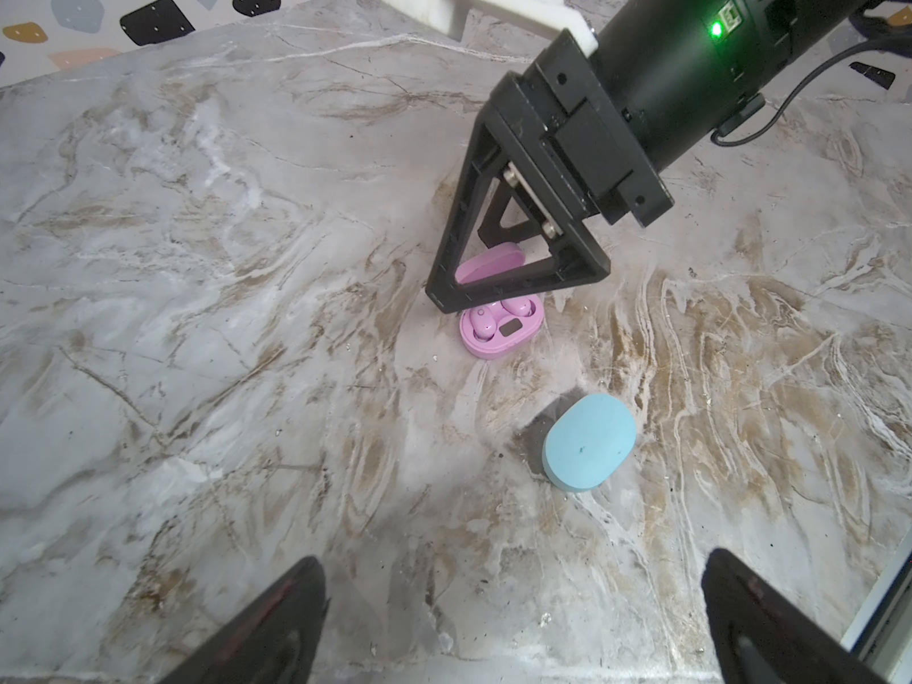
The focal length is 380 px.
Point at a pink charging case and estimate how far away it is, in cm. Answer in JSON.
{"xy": [498, 326], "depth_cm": 25.2}
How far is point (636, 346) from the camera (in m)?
0.275
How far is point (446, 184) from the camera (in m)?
0.328
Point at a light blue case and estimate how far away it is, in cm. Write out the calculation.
Location: (593, 435)
Opposite edges: (550, 480), (625, 406)
Size in pixels = sqrt((625 - 550)^2 + (480 - 406)^2) = 105 px
Actual size ≈ 6.1 cm
Depth = focal length * actual size / size in pixels = 380 * 6.1 / 105 = 22.1 cm
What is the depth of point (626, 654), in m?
0.198
